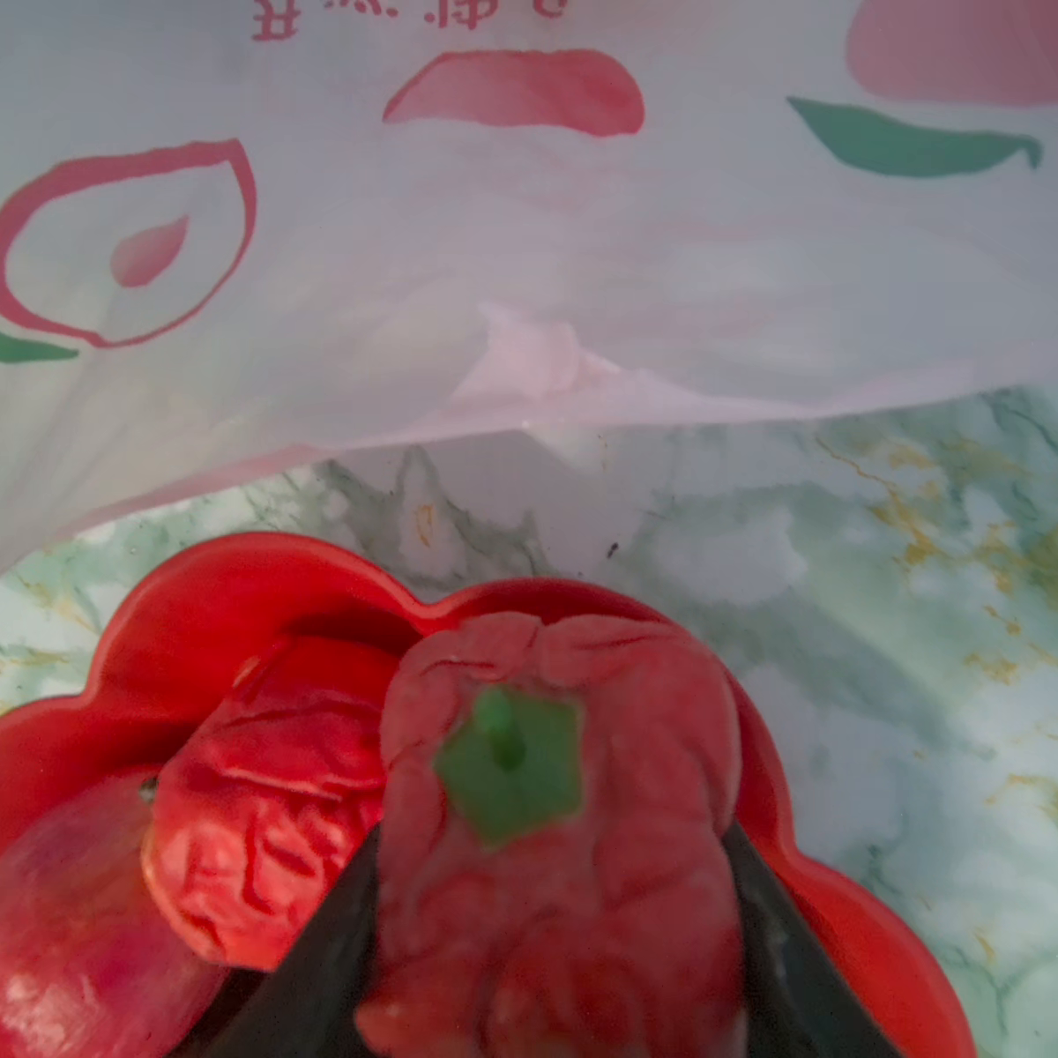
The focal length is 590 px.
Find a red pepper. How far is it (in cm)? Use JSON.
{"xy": [567, 942], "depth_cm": 6.7}
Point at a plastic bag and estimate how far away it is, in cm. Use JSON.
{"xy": [67, 262], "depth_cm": 12.3}
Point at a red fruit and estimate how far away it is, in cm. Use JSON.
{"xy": [78, 975], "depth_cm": 12.4}
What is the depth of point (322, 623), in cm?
14.2
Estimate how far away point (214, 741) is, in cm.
11.8
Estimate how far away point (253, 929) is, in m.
0.114
